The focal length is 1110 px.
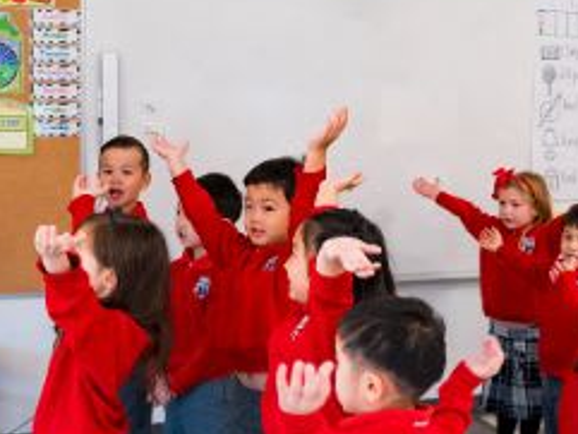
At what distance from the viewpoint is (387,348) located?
1.71 meters

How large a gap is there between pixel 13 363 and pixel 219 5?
1542 mm

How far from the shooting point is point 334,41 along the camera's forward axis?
174 inches

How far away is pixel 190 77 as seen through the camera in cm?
420

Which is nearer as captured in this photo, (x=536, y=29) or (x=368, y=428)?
(x=368, y=428)

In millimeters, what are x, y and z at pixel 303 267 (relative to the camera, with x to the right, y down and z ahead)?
(30, 102, 2253)

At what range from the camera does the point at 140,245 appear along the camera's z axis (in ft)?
7.71

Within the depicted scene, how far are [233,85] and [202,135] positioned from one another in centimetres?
23

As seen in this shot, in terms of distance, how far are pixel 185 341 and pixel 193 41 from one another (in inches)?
61.9

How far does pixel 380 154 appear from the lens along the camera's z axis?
178 inches

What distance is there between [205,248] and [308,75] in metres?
1.56

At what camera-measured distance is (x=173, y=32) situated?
4161mm

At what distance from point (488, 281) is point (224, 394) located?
130 centimetres

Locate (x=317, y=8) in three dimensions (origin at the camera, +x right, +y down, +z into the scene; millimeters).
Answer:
(115, -825, 4371)

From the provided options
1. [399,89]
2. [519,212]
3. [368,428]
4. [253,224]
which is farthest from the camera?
[399,89]

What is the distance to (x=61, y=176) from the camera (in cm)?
410

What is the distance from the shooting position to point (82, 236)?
2.32 metres

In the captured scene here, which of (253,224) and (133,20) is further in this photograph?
(133,20)

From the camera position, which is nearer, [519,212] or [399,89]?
[519,212]

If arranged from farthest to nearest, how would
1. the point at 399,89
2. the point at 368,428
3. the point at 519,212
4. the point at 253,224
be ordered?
the point at 399,89 → the point at 519,212 → the point at 253,224 → the point at 368,428

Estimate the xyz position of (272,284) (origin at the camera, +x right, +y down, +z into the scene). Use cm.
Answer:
(-4, 17, 286)

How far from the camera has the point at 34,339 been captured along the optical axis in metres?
4.18

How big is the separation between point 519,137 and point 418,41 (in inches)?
24.8
